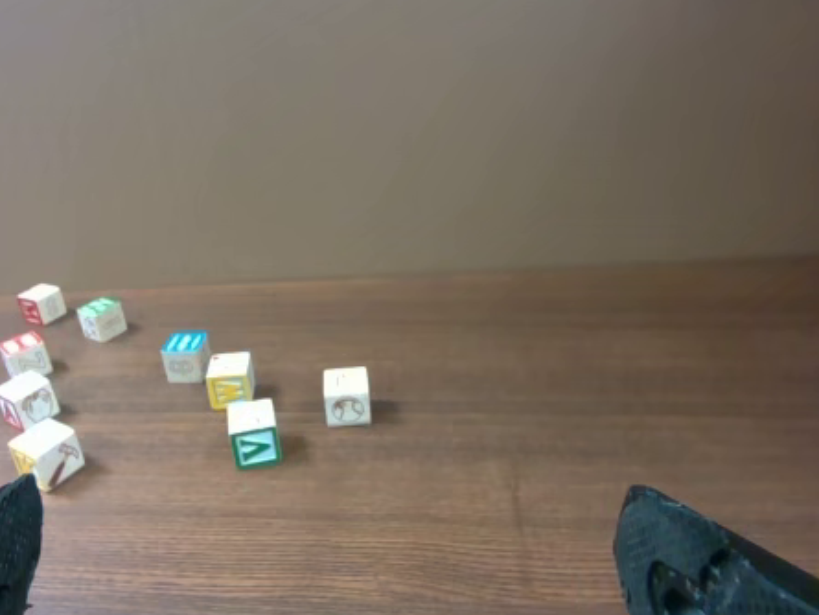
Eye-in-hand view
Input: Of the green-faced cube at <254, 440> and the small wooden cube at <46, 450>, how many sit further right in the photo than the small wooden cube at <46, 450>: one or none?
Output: One
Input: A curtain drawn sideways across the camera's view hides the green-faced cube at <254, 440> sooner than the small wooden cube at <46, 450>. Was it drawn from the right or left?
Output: Right
